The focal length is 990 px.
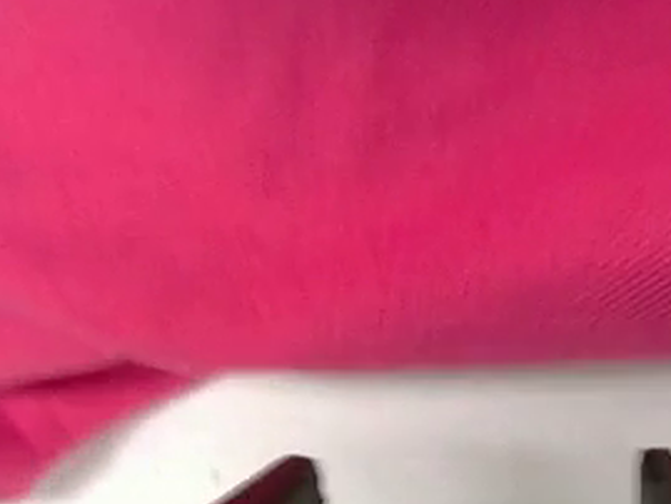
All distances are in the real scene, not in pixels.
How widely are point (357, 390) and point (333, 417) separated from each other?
0.01 metres

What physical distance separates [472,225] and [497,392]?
0.229 feet

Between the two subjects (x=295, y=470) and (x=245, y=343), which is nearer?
(x=295, y=470)

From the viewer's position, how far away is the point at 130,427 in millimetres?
274

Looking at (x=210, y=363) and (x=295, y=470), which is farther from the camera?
(x=210, y=363)

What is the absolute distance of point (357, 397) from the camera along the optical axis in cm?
23.9

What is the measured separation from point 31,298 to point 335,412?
0.251 ft

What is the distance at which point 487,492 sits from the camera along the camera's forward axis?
0.23m

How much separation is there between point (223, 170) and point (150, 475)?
0.12 metres

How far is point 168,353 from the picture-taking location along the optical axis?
0.649 feet

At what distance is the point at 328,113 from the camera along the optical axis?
6.98 inches

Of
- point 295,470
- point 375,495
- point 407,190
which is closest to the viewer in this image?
point 295,470

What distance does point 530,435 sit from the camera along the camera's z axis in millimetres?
219

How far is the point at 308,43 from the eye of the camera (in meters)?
0.18

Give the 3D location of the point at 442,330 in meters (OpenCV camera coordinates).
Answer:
(0.019, 0.014, 0.174)

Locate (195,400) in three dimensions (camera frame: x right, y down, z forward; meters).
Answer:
(-0.035, 0.039, 0.262)

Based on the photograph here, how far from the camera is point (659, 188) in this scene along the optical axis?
148 mm

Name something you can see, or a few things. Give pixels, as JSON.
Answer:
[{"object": "trousers", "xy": [510, 66]}]
